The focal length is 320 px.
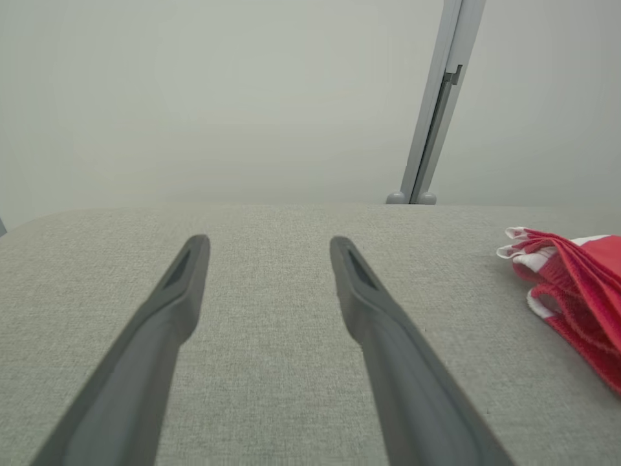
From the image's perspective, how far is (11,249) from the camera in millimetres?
306

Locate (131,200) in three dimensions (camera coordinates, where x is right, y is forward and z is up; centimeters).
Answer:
(-41.4, 69.0, 7.5)

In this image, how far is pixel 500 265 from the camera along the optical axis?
31.1cm

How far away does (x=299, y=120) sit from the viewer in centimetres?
61.9

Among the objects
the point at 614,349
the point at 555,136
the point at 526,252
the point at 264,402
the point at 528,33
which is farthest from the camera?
the point at 555,136

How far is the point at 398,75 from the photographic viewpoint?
1.926ft

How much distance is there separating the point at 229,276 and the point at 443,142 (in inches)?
22.45

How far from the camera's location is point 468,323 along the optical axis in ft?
0.812

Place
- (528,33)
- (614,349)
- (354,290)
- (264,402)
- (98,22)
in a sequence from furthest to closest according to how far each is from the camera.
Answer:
1. (528,33)
2. (98,22)
3. (614,349)
4. (264,402)
5. (354,290)

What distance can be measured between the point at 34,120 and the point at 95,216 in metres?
0.407

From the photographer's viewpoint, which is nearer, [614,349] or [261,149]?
[614,349]

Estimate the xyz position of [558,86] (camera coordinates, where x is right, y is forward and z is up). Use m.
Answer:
(0.471, 0.621, 0.279)

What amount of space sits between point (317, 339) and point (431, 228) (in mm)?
210

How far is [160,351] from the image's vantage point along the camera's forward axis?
0.219 feet

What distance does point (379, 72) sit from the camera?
581 millimetres

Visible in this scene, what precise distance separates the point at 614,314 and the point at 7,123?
0.933 meters

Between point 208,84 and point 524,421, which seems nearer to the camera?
point 524,421

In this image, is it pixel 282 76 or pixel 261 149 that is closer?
pixel 282 76

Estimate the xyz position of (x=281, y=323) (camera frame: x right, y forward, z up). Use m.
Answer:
(-0.022, 0.236, -0.067)

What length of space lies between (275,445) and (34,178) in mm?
802

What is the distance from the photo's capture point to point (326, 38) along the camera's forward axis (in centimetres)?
54.2

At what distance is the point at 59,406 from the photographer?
0.568 feet

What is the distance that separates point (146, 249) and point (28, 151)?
56.9 cm
